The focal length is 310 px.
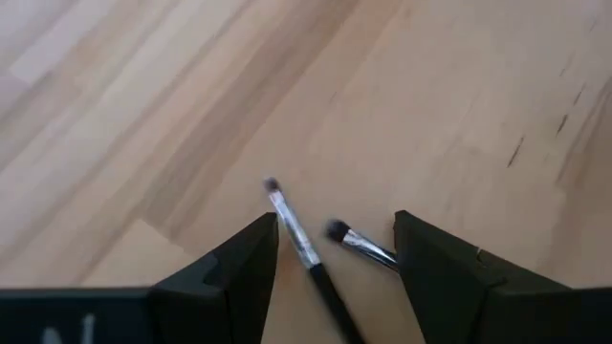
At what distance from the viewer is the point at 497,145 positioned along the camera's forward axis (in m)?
0.115

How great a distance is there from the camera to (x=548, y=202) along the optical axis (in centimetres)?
10.6

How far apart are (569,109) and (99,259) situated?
18.7 cm

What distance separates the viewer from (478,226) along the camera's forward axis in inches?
4.17

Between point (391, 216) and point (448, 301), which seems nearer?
point (448, 301)

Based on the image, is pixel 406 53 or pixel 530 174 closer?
pixel 530 174

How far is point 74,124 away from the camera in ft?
0.452

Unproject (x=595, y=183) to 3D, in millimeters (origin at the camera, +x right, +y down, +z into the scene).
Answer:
(100, 3, 107)

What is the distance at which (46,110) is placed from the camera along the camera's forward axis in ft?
0.466

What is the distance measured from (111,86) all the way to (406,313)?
157mm

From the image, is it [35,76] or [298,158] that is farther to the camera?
[35,76]

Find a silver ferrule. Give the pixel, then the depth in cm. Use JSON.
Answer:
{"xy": [292, 234], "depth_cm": 11.2}

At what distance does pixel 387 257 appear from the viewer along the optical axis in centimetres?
10.5

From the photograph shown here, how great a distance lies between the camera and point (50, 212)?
0.125m

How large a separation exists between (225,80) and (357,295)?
0.339 ft

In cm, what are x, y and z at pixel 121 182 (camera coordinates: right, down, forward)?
(-7.6, 0.3, 12.6)

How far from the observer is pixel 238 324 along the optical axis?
6.6cm

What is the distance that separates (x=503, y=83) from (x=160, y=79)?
0.147 meters
